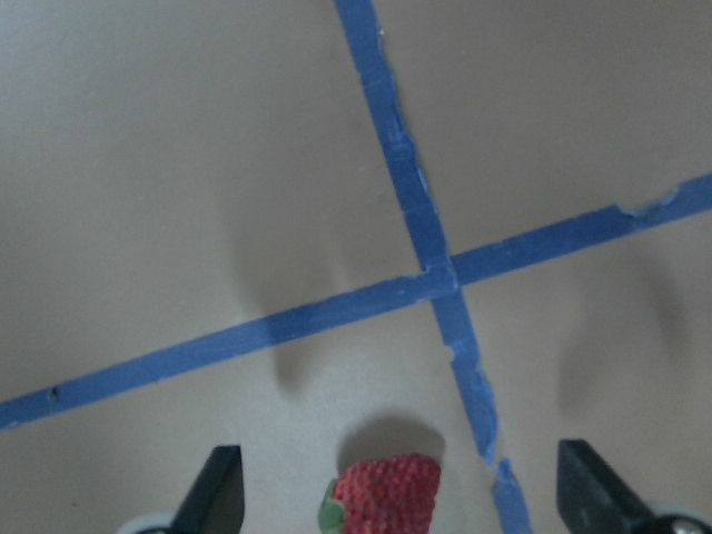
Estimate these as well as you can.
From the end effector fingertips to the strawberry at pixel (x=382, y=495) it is 1.5 cm.
